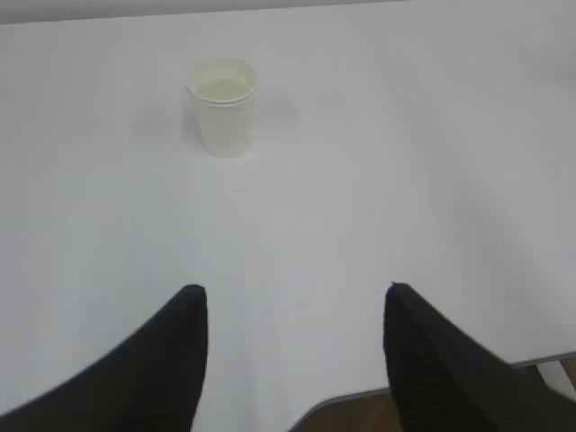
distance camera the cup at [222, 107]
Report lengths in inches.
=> Roughly 16.3 in from the viewpoint.
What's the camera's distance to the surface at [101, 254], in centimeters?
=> I'd estimate 39.8 cm.
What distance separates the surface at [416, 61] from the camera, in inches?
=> It's 23.1 in away.
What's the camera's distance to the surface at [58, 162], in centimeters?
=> 46.4 cm from the camera.
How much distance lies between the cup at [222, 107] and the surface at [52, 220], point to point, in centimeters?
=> Approximately 19.1 cm.
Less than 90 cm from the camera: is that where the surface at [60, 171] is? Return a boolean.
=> true
